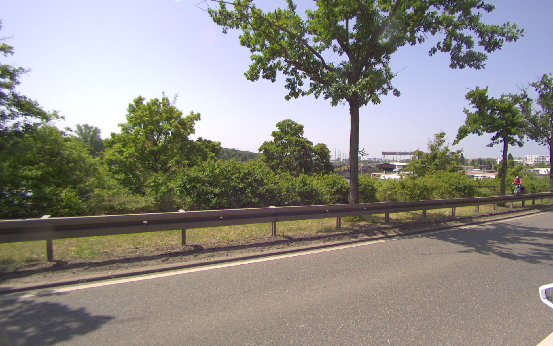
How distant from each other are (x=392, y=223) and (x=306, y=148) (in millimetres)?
10991

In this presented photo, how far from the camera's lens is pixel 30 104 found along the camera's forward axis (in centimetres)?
808

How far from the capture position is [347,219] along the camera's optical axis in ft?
27.1

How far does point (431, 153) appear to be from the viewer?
24.1 m

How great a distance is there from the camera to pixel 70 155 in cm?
822

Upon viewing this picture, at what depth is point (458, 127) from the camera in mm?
15542

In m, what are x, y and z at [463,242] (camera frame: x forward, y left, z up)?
(6.62, -4.31, -1.51)

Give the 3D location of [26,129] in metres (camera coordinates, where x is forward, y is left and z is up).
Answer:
(9.34, 8.29, 1.43)

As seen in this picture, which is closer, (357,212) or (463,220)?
(357,212)

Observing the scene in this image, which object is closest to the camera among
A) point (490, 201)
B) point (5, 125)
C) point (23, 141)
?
point (5, 125)

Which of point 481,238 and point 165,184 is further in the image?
point 165,184

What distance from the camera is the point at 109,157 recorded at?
9770 millimetres

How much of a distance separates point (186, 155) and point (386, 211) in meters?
7.47

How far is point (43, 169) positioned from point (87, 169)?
1.17m

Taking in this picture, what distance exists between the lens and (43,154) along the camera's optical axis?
821 cm

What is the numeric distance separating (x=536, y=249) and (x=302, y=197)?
7092 mm

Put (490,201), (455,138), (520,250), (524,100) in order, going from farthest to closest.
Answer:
(524,100), (455,138), (490,201), (520,250)

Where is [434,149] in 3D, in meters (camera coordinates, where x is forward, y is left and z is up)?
(23.97, -13.14, 2.11)

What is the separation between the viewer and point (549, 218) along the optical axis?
35.8ft

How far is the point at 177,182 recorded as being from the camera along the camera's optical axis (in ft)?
29.9

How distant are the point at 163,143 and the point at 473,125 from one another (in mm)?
15546

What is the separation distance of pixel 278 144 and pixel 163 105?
9.23 m

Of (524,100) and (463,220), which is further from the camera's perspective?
(524,100)
